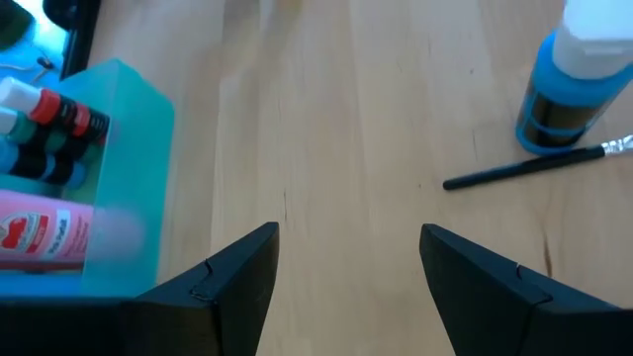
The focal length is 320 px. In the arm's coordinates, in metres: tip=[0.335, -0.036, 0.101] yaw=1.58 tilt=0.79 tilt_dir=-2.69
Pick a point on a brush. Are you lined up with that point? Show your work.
Brush: pixel (534, 164)
Spot straight below the gripper: (404, 265)
Offset right in the picture ≈ 0.081 m
Offset up in the picture ≈ 0.052 m
Picture right, in the arm's axes = (cos(yaw), sin(yaw)) = (cos(1.58), sin(1.58)) = (-0.009, 1.000)
Picture up, in the arm's axes = (-sin(yaw), cos(yaw)) = (-1.000, -0.009)
Move = offset right × picture right + offset up × picture up = 0.081 × (-0.009, 1.000) + 0.052 × (-1.000, -0.009) = (-0.053, 0.081) m
New position = tip + move = (0.335, -0.036) + (-0.053, 0.081) = (0.282, 0.045) m
Length of the move = √((-0.053)² + 0.081²) = 0.097 m
Lined up (within 0.02 m)? 0.097 ≥ 0.02, so no
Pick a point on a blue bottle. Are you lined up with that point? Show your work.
Blue bottle: pixel (571, 83)
Spot straight below the gripper: (404, 265)
Offset right in the picture ≈ 0.084 m
Offset up in the picture ≈ 0.058 m
Picture right, in the arm's axes = (cos(yaw), sin(yaw)) = (cos(1.58), sin(1.58)) = (-0.009, 1.000)
Picture up, in the arm's axes = (-sin(yaw), cos(yaw)) = (-1.000, -0.009)
Move = offset right × picture right + offset up × picture up = 0.084 × (-0.009, 1.000) + 0.058 × (-1.000, -0.009) = (-0.059, 0.083) m
New position = tip + move = (0.335, -0.036) + (-0.059, 0.083) = (0.276, 0.047) m
Length of the move = √((-0.059)² + 0.083²) = 0.102 m
Lined up (within 0.02 m)? 0.102 ≥ 0.02, so no
